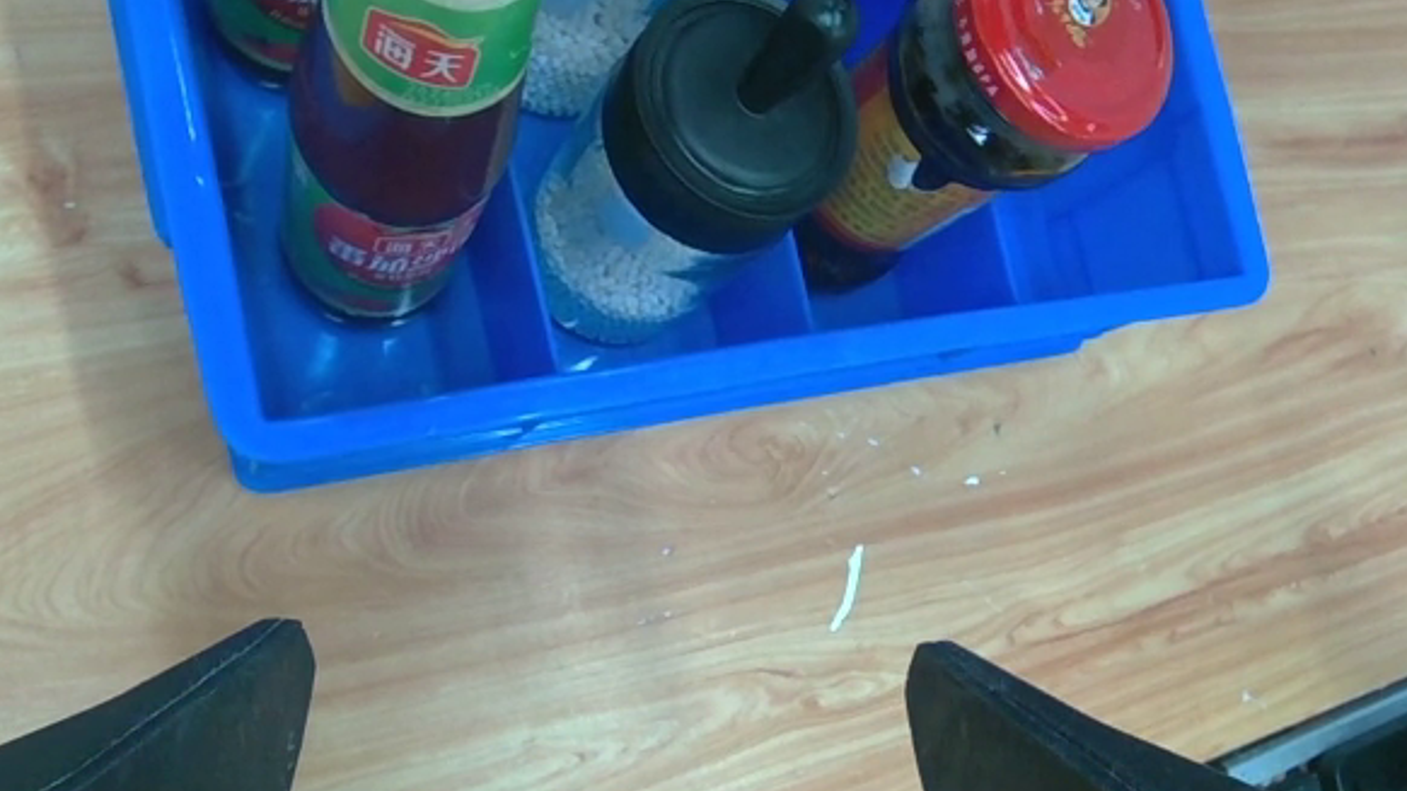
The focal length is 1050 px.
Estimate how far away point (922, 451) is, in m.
0.401
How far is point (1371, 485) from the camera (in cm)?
48.8
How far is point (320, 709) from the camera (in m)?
0.315
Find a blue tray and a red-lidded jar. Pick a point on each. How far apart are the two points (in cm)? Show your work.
Blue tray: pixel (1120, 247), depth ≈ 39.4 cm
Red-lidded jar: pixel (1021, 71), depth ≈ 25.2 cm
Gap across the image ≈ 9.4 cm
Depth gap = 39.4 - 25.2 = 14.2 cm
Total distance = √(gap across the image² + depth gap²) = √(9.4² + 14.2²) = 17.0 cm
